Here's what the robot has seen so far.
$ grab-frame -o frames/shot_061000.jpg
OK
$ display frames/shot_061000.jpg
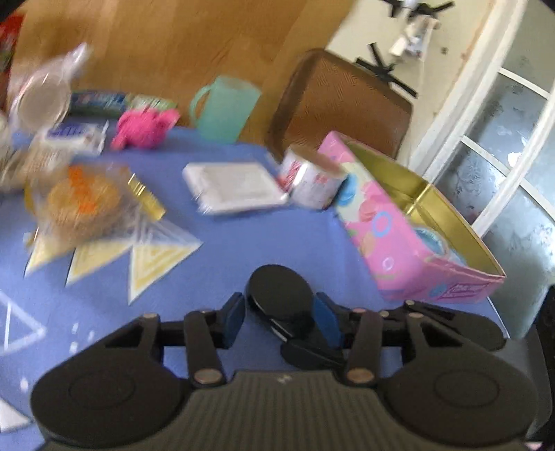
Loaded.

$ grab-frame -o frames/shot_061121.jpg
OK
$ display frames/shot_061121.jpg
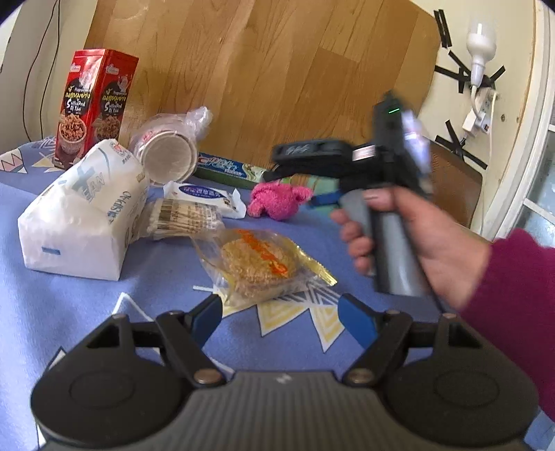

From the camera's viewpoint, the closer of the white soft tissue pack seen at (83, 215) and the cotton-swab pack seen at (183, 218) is the white soft tissue pack.
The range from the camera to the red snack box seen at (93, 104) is 26.7 cm.
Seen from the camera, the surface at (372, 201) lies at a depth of 20.8 cm.
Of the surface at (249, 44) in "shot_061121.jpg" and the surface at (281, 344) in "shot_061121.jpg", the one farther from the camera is the surface at (249, 44) in "shot_061121.jpg".
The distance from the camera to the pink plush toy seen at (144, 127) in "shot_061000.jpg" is 25.9 cm.
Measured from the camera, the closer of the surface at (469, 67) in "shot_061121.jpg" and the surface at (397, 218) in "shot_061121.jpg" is the surface at (397, 218) in "shot_061121.jpg".
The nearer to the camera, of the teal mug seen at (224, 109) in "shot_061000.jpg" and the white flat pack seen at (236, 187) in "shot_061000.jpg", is the white flat pack.
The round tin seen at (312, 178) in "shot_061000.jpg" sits 30.5 cm from the camera.
